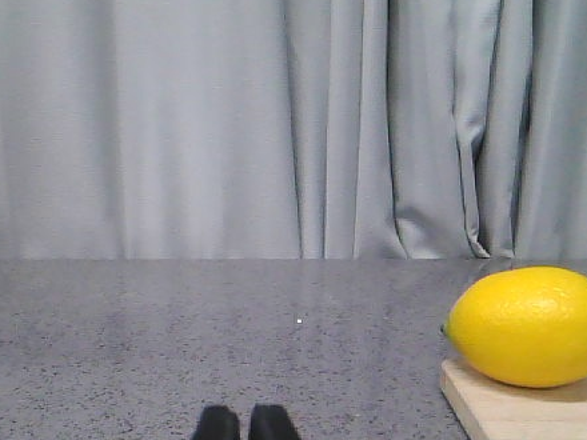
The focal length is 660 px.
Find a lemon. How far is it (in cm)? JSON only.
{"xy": [539, 326], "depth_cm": 33.6}
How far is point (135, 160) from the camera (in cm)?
70.8
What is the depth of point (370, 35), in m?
0.643
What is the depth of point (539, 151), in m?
0.684
